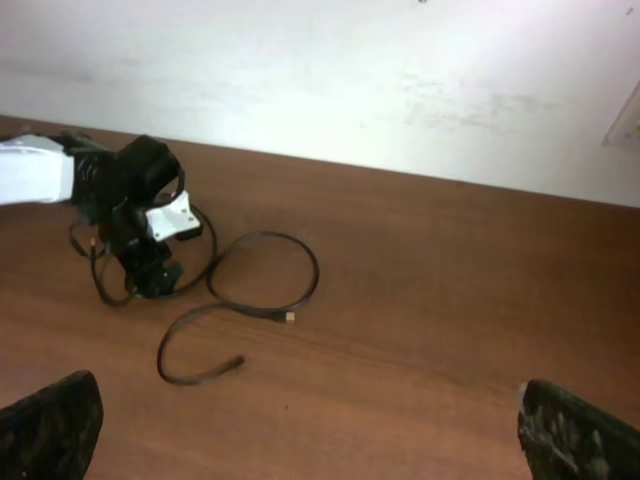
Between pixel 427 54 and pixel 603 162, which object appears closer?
pixel 427 54

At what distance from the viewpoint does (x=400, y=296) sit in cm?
69.1

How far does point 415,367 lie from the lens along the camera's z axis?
0.615 meters

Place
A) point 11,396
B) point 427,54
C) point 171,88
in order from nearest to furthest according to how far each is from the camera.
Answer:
point 11,396 → point 427,54 → point 171,88

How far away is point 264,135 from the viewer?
88.5 cm

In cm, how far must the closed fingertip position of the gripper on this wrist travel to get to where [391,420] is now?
52.3

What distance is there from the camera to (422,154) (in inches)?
32.92

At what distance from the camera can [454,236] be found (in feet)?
2.537

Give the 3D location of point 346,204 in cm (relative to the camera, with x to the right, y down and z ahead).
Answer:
(4.9, -6.7, 82.0)

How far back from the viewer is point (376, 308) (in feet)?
2.219

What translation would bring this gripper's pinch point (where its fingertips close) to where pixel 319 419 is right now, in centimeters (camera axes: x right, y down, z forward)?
(0.1, 20.1, 47.3)

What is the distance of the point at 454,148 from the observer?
2.658 feet

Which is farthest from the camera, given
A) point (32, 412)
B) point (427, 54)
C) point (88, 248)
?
point (88, 248)

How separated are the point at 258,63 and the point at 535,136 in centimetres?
50.3

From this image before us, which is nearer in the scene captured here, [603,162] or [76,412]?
[76,412]

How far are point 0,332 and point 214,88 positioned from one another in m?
0.545

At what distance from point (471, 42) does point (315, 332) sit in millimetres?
501

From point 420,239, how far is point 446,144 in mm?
190

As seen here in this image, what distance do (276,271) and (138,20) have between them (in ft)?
1.656

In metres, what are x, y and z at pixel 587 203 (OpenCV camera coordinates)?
(0.511, -0.070, 0.827)

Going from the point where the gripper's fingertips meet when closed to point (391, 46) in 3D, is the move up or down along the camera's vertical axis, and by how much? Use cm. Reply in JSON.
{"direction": "up", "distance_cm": 34.5}

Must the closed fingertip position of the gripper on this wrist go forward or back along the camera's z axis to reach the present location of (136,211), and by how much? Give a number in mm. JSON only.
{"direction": "forward", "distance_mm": 448}

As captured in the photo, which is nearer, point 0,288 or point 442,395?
point 442,395

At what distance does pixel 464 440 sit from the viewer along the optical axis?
1.817 ft

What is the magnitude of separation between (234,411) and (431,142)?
1.883 feet

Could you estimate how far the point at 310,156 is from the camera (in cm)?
90.3

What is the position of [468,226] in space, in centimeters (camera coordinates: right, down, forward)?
(27.1, -2.5, 79.0)
